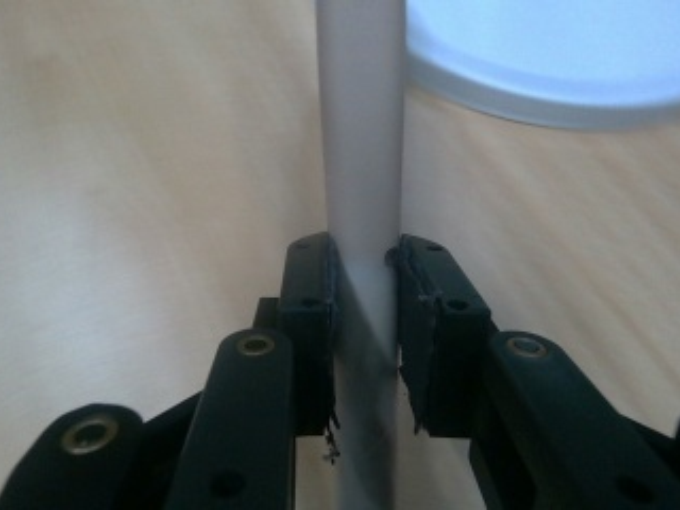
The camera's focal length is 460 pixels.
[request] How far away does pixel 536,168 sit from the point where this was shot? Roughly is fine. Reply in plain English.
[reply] It's 16cm away.
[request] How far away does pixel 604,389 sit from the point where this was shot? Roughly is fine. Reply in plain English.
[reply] It's 13cm away.
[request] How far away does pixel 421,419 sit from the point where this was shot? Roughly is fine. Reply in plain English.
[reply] It's 8cm away.
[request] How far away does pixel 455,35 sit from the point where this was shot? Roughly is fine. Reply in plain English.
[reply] It's 16cm away.
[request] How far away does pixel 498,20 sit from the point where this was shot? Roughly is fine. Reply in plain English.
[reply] It's 17cm away.
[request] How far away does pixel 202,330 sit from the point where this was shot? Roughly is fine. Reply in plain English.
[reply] It's 13cm away.
